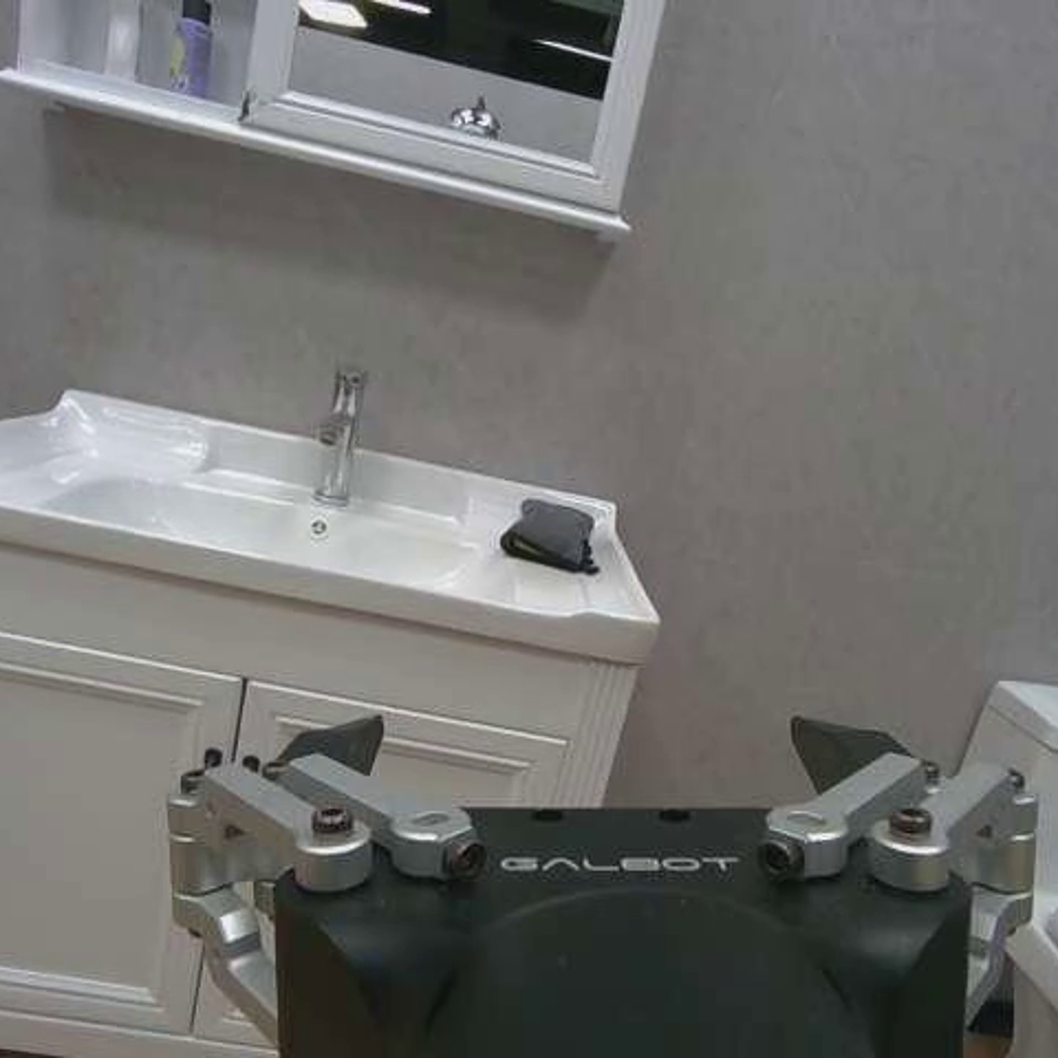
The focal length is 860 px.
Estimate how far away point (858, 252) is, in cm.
119.2
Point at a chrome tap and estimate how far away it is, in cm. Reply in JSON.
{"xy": [349, 384], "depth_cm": 111.7}
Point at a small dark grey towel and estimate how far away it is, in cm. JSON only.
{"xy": [549, 534], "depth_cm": 110.7}
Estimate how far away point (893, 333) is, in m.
1.221
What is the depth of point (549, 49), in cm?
104.9
